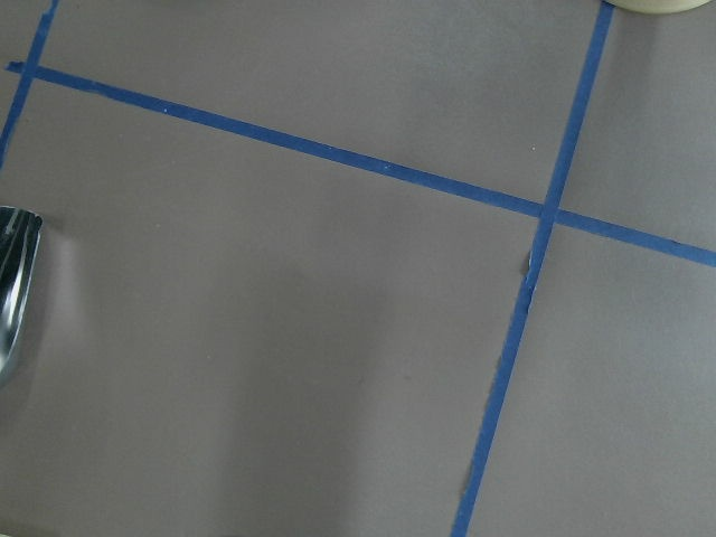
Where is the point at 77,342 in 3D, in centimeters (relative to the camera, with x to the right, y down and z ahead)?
(-20.5, 5.6, 37.7)

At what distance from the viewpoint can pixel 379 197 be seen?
37.1cm

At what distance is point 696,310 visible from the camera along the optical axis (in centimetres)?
35.5

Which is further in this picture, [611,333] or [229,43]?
[229,43]

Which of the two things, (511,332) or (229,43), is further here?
(229,43)

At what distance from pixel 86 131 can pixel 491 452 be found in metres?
0.375

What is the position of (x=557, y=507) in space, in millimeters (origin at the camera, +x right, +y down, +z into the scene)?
(135, 164, 353)

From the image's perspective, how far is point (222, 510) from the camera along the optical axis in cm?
36.4

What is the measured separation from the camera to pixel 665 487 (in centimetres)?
35.0

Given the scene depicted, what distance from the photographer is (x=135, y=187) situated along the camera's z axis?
1.252 ft

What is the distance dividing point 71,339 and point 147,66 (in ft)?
0.688

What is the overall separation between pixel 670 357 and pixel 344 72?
0.305 meters

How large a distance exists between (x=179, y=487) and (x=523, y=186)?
1.062 ft

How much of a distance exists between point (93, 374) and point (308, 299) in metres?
0.166

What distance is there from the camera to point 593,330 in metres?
0.358

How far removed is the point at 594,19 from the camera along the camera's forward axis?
0.371m

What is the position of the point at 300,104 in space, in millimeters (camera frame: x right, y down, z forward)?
(-43, -119, 379)

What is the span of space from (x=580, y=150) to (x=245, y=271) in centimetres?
25.3

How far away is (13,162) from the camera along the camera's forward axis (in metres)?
0.388

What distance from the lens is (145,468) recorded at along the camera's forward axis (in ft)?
1.209
